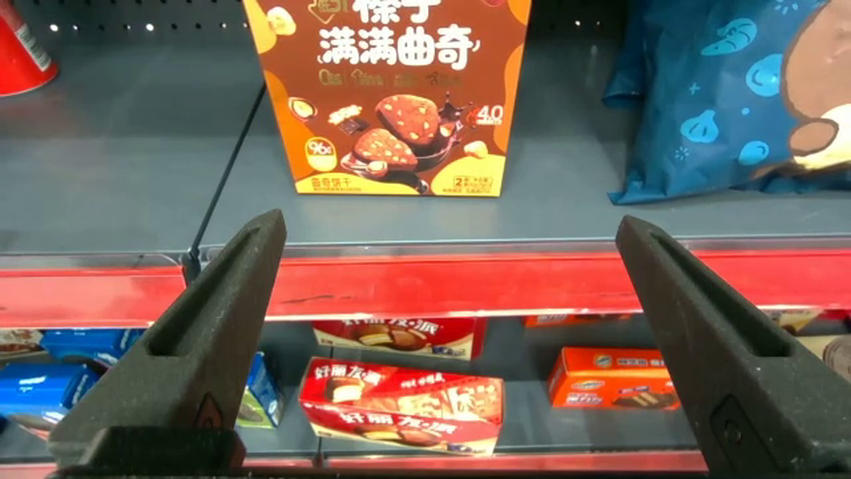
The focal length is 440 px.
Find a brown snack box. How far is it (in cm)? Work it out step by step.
Pixel: (391, 72)
Endpoints: (271, 98), (515, 98)
Span in pixels = 515 − 271 = 244 px
Actual span ≈ 13.1 cm
Depth = focal length × actual span ÷ span in pixels = 440 × 13.1 ÷ 244 = 23.6 cm
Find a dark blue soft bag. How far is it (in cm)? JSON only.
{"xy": [746, 124], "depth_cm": 23.4}
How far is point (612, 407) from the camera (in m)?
0.577
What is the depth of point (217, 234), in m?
0.274
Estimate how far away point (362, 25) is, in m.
0.205
